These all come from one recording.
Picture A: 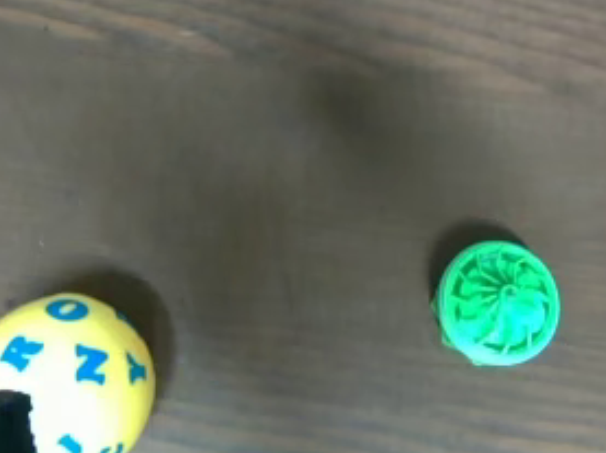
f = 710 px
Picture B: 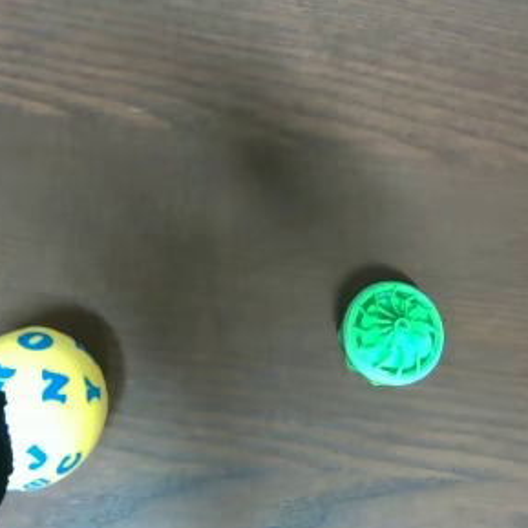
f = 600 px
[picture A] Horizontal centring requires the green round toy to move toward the left.
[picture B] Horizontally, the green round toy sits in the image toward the right.
